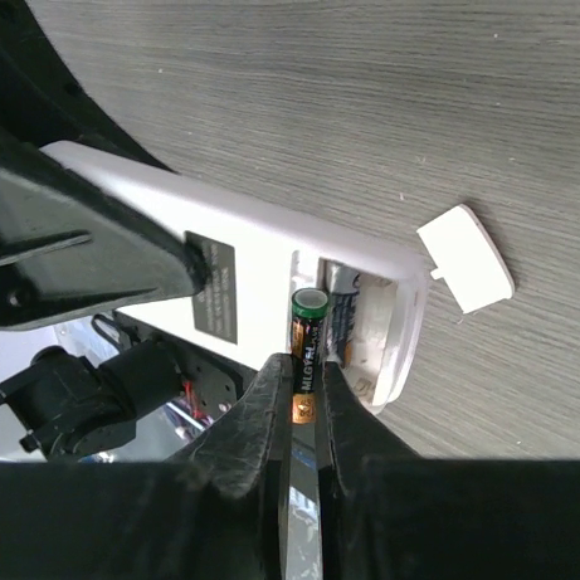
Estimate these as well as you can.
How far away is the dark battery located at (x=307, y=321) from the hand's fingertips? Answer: about 2.1 centimeters
